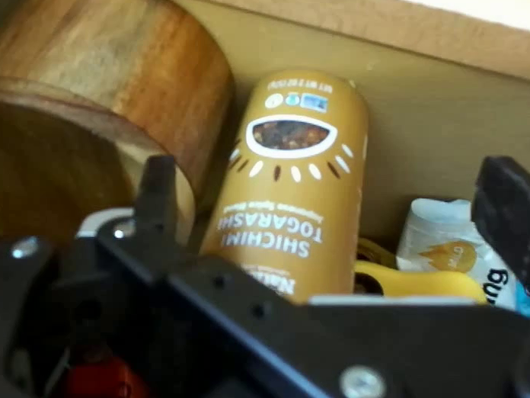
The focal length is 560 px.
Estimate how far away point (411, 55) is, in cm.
18.3
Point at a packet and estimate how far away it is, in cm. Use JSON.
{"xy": [444, 234], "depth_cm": 23.9}
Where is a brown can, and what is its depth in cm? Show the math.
Pixel: (295, 185)
Opposite edges: (229, 160), (361, 203)
Span in pixels = sqrt((361 - 229)**2 + (203 - 160)**2) = 139 px
Real span ~ 4.4 cm
Distance from the camera = focal length * real span / span in pixels = 560 * 4.4 / 139 = 17.7 cm
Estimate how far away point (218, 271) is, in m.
0.095
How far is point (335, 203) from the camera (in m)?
0.165
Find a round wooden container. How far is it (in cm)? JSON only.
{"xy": [93, 63], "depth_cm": 16.2}
